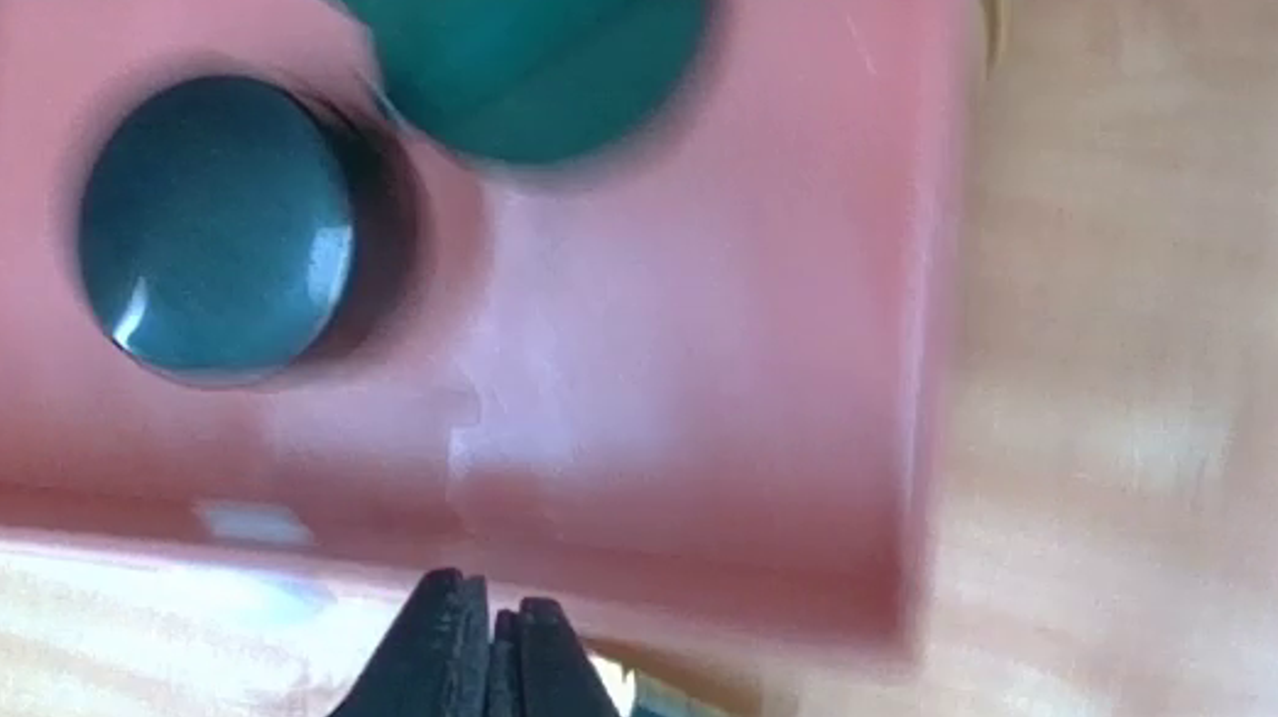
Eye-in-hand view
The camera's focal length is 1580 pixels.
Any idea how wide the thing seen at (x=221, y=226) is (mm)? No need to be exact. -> About 49 mm across.
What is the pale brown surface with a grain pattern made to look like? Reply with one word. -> Wood
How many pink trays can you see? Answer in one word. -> One
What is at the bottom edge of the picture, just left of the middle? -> Those are the dark tips of my own gripper.
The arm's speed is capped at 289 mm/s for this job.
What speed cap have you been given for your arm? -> 289 mm/s
